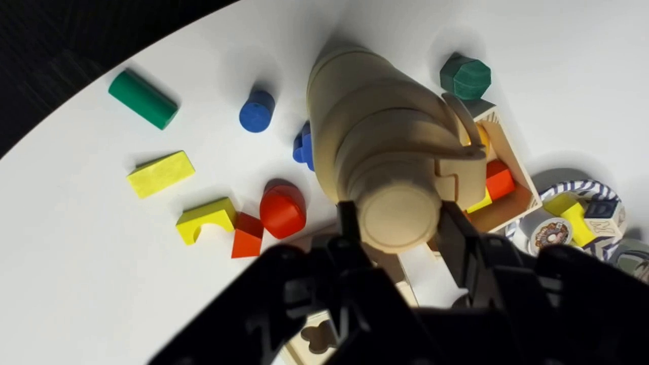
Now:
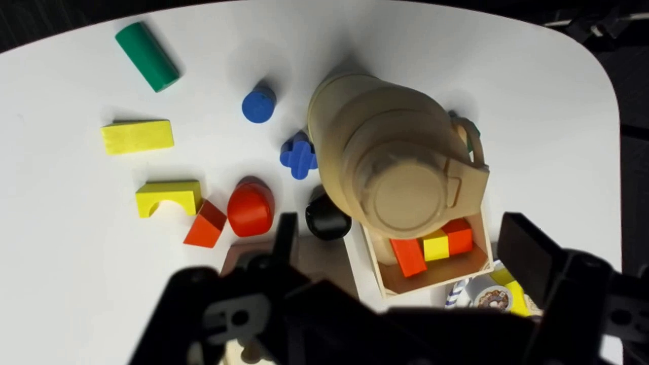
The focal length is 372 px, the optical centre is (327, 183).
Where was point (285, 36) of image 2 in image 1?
[261, 35]
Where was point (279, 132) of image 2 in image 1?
[286, 130]
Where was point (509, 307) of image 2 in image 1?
[569, 237]
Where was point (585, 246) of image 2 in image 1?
[645, 149]
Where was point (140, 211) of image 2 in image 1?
[185, 239]
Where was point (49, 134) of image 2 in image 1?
[88, 194]
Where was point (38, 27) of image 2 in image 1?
[59, 87]
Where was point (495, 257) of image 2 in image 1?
[539, 192]
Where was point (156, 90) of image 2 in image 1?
[161, 128]
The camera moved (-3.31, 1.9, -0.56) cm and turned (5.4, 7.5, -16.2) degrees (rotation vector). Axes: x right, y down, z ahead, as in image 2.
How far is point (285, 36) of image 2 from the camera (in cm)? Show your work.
Same point in image 1: (261, 35)
Lens distortion: small
Without the rotation = (261, 35) rotated by (-5.4, -7.5, 16.2) degrees = (252, 52)
Shift in x = 252 − 285 = -33 px
Pixels from centre = 252 − 327 = -75 px
Depth = (focal length × move right − pixels from centre × move ahead) ÷ shift = (372 × (-3.31) − (-75) × (-0.56)) ÷ (-33) = (-1231.32 − 42) ÷ (-33) = -1273.32 ÷ (-33) = 38.6 cm
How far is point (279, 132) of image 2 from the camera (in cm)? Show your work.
Same point in image 1: (286, 130)
Lens distortion: small
Without the rotation = (286, 130) rotated by (-5.4, -7.5, 16.2) degrees = (249, 148)
Shift in x = 249 − 279 = -30 px
Pixels from centre = 249 − 327 = -78 px
Depth = (focal length × move right − pixels from centre × move ahead) ÷ shift = (372 × (-3.31) − (-78) × (-0.56)) ÷ (-30) = (-1231.32 − 43.68) ÷ (-30) = -1275 ÷ (-30) = 42.5 cm
